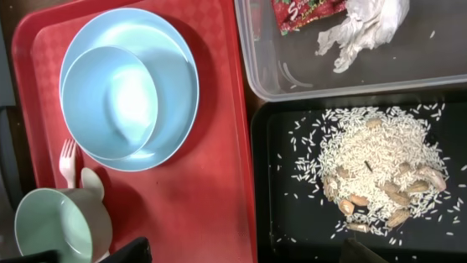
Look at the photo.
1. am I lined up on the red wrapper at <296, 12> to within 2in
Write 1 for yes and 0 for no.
0
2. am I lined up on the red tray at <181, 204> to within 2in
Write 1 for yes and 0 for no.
0
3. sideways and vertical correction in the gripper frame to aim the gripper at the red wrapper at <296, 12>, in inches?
It's 1.9in to the right and 3.3in up in the gripper's frame.
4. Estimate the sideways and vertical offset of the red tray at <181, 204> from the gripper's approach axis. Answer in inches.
To center the red tray at <181, 204> on the tool axis, the gripper moves 3.1in to the left and 5.0in down.
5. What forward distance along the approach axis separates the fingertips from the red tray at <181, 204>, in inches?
Approximately 8.0in.
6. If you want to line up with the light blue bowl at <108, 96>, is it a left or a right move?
Left!
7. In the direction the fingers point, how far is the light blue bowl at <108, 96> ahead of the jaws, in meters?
About 0.260m, forward only.
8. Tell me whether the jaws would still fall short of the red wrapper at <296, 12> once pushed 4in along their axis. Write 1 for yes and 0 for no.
1
